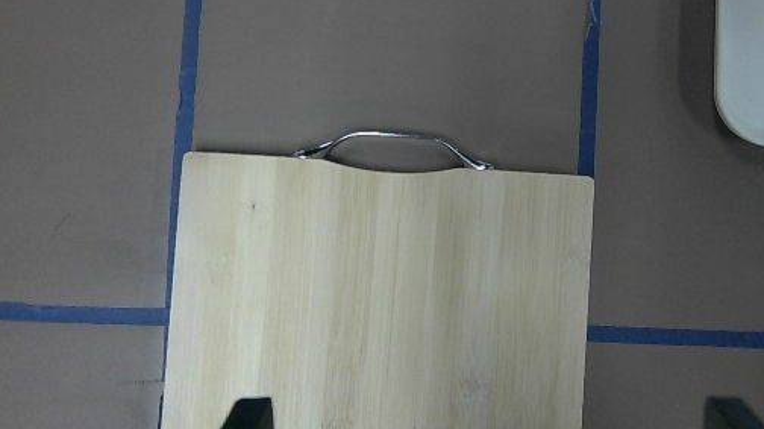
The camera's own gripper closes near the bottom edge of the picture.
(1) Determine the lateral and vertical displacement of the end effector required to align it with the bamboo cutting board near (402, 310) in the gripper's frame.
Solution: You'd move 3.0 centimetres to the left and 5.5 centimetres down.
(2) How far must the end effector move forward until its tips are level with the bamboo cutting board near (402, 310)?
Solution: Close to 24.4 centimetres.
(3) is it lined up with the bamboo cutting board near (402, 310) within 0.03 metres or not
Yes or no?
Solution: No.
